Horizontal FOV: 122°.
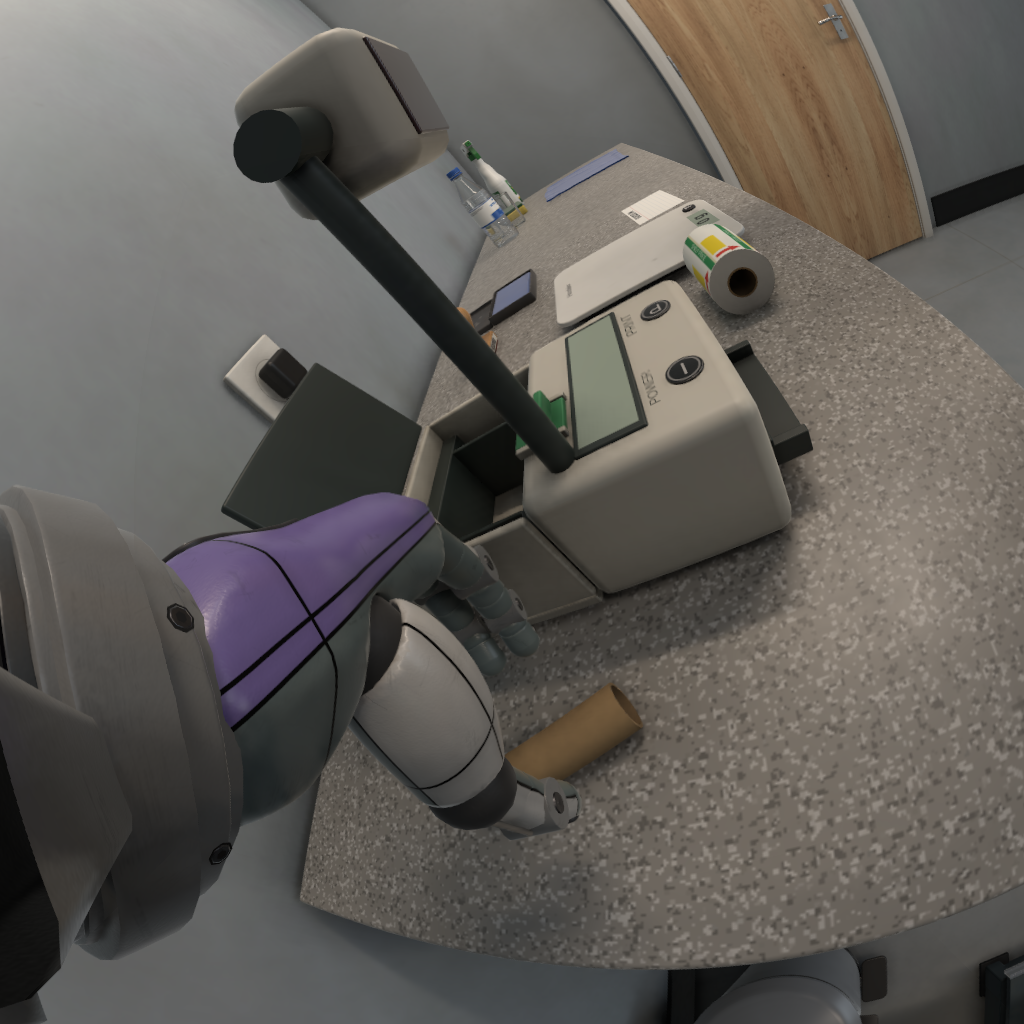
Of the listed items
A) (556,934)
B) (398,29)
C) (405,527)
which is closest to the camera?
(405,527)

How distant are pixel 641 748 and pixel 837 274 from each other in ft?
1.17

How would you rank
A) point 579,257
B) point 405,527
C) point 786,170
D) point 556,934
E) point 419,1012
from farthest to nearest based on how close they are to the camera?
point 786,170 → point 579,257 → point 419,1012 → point 556,934 → point 405,527

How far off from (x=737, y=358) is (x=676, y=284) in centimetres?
5.6

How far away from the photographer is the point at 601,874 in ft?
0.52

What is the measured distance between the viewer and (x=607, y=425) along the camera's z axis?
0.19 meters

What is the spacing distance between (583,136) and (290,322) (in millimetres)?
1512

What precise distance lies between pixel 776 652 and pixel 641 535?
0.08 m

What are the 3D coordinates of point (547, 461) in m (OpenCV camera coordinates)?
(0.014, -0.020, 0.193)

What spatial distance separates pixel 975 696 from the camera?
10.8 cm

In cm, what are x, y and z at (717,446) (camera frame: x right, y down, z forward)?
(7.7, -2.4, 16.8)

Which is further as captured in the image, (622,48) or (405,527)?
(622,48)

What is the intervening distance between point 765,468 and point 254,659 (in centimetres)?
18.4

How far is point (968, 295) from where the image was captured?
1.04 m

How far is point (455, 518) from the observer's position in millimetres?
299

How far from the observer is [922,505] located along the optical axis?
0.532ft

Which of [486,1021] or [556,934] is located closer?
[556,934]

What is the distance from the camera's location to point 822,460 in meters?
0.21

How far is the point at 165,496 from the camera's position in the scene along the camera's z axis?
292 millimetres

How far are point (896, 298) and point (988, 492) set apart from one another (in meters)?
0.17

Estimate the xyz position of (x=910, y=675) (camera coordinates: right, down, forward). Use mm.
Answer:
(151, 62, 131)

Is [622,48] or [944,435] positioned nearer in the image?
[944,435]

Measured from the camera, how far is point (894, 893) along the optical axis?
88 millimetres
